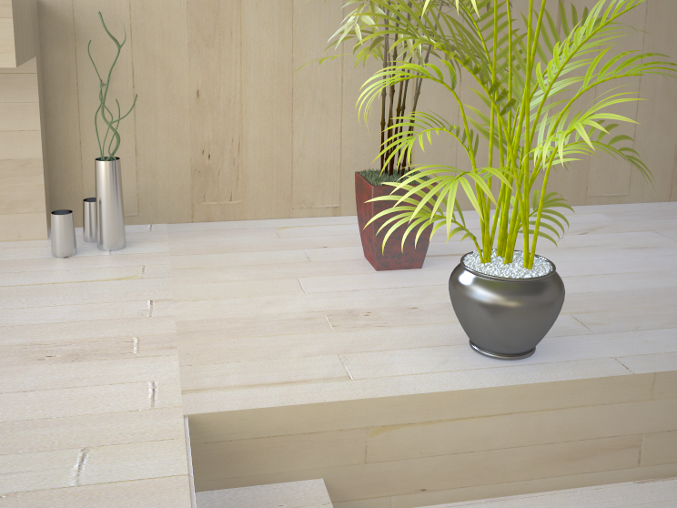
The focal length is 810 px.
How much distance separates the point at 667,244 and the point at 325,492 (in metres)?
1.63

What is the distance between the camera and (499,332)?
178cm

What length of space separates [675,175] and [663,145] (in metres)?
0.14

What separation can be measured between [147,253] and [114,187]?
9.1 inches

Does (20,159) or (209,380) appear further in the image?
(20,159)

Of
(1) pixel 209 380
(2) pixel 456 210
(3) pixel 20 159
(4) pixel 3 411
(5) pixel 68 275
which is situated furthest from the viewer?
(2) pixel 456 210

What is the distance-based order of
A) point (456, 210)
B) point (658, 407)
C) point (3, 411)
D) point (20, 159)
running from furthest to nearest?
point (456, 210)
point (20, 159)
point (658, 407)
point (3, 411)

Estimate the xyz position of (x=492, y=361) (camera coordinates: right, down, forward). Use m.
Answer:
(0.34, 0.24, 1.84)

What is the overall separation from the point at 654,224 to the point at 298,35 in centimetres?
145

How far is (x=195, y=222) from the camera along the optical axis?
2.86 metres

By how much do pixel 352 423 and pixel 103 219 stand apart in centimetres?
121

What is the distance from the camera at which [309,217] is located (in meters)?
2.95

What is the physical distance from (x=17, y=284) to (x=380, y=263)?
3.38 ft

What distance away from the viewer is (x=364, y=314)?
6.85ft

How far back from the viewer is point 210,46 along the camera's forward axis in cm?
268

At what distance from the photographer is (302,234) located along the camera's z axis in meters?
2.75

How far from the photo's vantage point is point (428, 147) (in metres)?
2.98

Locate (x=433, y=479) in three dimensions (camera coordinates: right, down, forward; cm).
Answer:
(20, 47, 177)

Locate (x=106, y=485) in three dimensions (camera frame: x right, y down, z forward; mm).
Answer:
(-384, 381, 1365)

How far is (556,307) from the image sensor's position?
1781mm

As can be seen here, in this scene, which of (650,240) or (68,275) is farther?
(650,240)

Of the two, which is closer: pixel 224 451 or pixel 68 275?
pixel 224 451

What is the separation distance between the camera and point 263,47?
2.72 m
